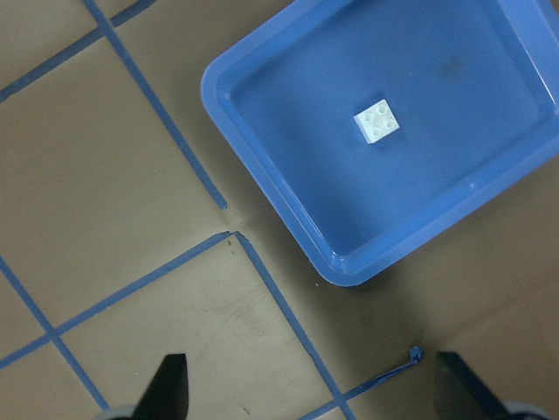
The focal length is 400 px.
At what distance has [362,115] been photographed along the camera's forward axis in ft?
1.328

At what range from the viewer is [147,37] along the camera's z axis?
408 mm

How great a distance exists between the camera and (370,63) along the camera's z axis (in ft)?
1.366

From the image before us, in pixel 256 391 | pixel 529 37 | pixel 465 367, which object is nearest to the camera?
pixel 465 367

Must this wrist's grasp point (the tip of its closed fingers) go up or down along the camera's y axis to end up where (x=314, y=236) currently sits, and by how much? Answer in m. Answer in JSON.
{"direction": "up", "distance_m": 0.031}

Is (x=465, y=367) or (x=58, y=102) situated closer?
(x=465, y=367)

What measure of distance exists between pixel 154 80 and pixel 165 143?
0.211 feet

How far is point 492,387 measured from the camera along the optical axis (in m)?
0.478

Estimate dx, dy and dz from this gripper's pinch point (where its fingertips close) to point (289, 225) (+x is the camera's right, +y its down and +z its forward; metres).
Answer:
(-0.005, -0.044, 0.249)

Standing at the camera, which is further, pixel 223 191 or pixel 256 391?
pixel 256 391

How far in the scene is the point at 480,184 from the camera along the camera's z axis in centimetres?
42.1

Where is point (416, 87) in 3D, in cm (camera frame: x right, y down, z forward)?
(14.0, -13.0, 42.1)

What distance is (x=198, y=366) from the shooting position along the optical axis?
1.520ft

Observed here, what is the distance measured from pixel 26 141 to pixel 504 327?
0.564 m

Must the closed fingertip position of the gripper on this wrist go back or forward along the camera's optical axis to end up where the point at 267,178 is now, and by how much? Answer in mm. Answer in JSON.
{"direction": "forward", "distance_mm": 241}

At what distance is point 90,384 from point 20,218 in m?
0.203

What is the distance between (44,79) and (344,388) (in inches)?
18.43

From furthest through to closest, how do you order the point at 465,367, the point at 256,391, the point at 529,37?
the point at 256,391, the point at 529,37, the point at 465,367

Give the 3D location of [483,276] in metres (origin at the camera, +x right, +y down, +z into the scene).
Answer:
(0.227, 0.072, 0.457)

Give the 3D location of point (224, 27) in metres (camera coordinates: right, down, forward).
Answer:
(-0.058, -0.186, 0.409)

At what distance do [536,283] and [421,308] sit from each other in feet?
0.441

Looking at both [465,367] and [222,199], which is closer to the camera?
[465,367]

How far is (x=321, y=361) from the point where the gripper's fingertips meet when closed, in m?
0.329

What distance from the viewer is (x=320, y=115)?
16.65 inches

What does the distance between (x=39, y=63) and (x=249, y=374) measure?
40.1cm

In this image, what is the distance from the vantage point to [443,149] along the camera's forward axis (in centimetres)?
43.2

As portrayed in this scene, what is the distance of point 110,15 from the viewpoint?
404mm
